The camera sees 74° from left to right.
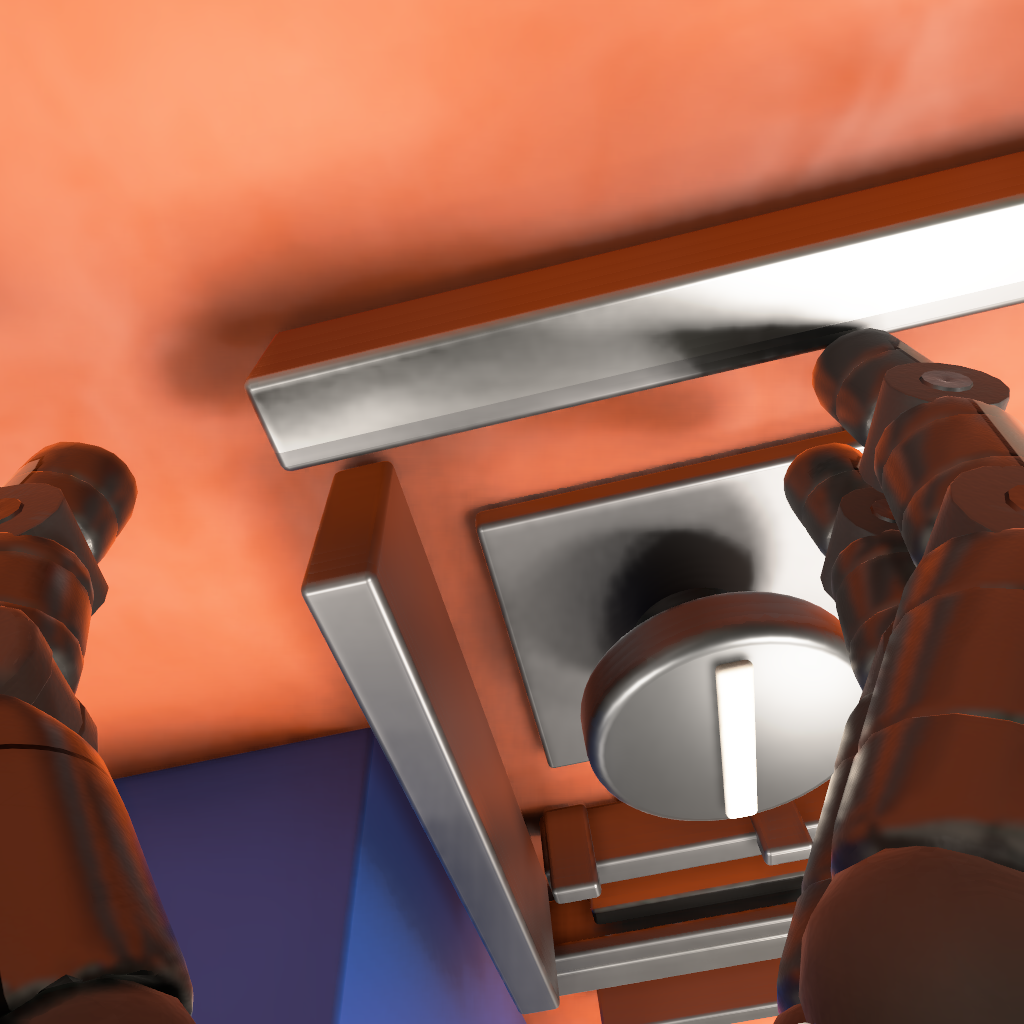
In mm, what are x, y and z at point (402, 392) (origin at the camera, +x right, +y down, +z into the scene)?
(-20, -22, 124)

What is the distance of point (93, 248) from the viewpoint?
0.437 feet

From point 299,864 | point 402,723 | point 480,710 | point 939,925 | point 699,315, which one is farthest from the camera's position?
point 480,710

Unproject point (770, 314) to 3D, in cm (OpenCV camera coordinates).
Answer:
(4.6, -3.5, 12.1)

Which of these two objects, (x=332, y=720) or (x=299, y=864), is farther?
(x=332, y=720)

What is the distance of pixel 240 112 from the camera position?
0.122 m

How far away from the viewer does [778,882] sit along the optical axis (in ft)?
0.856

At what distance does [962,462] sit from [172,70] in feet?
0.453

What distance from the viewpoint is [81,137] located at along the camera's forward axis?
0.403ft

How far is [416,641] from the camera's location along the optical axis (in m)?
0.147

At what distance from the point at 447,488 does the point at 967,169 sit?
12.6cm

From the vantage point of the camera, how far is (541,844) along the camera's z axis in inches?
10.19

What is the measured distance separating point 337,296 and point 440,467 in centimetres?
4.6

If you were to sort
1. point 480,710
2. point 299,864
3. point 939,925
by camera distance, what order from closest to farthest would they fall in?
point 939,925
point 299,864
point 480,710

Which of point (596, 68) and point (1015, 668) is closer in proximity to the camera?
point (1015, 668)

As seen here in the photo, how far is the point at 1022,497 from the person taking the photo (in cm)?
7.1

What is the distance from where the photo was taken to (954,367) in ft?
0.336

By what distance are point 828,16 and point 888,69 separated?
16 mm

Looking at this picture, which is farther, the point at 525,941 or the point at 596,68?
the point at 525,941

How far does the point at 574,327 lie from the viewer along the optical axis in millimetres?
120

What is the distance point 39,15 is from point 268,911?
193 millimetres

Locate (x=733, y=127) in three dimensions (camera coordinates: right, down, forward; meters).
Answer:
(0.042, -0.073, 0.129)

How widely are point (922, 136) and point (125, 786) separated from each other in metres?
0.271
